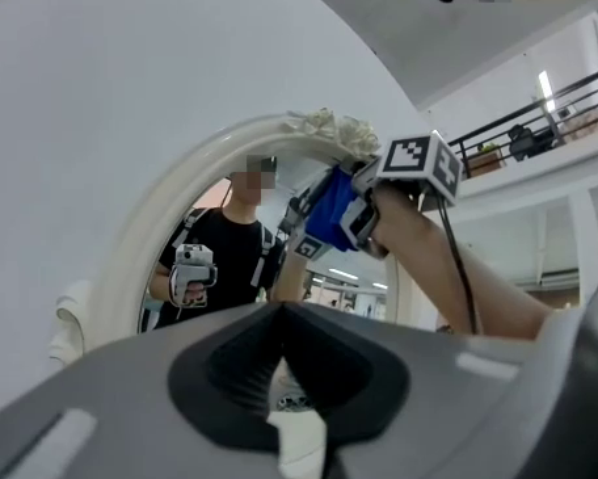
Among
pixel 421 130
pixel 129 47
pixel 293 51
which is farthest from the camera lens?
pixel 421 130

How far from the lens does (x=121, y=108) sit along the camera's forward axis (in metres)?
0.157

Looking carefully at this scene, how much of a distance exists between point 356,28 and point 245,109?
14.770 ft

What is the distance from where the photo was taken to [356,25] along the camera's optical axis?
7.802 ft

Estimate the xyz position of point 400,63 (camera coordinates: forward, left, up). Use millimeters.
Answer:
(2767, -2125, 3314)

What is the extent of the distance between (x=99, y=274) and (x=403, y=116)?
902mm

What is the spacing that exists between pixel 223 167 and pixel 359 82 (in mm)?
531

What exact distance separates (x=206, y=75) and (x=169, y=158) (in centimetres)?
15.7

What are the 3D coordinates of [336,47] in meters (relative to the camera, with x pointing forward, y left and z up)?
(0.445, -0.136, 0.590)

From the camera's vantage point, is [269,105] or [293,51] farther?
[293,51]

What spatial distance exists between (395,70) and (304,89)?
176.65 inches

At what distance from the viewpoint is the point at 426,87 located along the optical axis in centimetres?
283.9

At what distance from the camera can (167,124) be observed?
189mm

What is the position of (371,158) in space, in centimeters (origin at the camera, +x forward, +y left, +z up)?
(35.8, -14.6, 15.5)

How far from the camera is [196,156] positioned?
0.656 feet

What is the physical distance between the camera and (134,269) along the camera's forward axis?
17.2 centimetres

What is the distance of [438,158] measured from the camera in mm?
186

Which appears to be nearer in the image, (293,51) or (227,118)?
(227,118)

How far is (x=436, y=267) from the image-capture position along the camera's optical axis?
20.4cm

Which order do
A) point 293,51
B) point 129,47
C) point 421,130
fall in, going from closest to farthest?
point 129,47, point 293,51, point 421,130

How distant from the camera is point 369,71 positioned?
531 millimetres

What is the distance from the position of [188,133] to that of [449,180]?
319mm

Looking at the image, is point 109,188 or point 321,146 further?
point 321,146
